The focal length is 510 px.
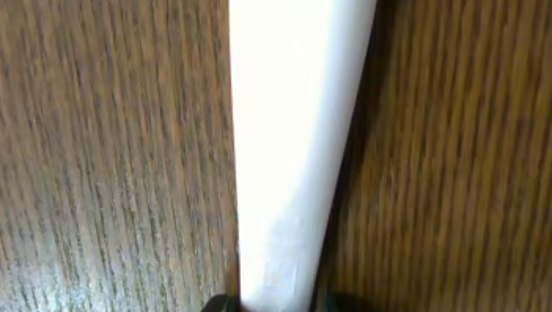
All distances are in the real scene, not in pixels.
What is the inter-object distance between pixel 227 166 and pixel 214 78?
16 mm

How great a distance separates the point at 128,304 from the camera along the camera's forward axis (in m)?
0.10

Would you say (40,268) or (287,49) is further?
(40,268)

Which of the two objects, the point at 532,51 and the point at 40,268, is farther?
the point at 40,268

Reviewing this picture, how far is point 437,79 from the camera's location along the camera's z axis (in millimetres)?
82

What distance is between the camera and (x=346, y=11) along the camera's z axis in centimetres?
7.4

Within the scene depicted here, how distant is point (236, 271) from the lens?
0.10 meters

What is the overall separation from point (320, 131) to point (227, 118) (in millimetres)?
17

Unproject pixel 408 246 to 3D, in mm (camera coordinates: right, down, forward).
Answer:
(24, 16, 93)

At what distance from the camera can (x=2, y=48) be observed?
0.09 meters

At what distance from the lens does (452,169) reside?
0.287 ft

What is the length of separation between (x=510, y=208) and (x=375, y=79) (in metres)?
0.03

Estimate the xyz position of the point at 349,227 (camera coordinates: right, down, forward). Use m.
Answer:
(0.013, 0.013, 0.092)

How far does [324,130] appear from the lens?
0.266 ft

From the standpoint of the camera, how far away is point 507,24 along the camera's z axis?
79 millimetres

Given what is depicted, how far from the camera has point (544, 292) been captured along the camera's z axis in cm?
9.4

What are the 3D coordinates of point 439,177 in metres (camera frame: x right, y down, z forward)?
(0.028, 0.004, 0.088)

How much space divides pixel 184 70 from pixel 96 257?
4.1 centimetres

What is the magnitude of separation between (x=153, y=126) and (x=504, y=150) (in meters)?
0.06
